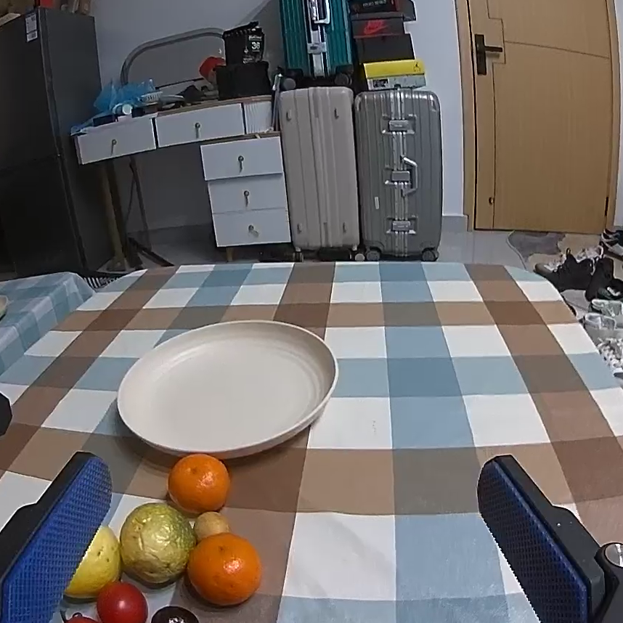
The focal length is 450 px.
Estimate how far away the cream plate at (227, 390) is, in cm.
38.9
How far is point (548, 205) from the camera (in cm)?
208.4
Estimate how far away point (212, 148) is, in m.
1.729
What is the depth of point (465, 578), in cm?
21.8
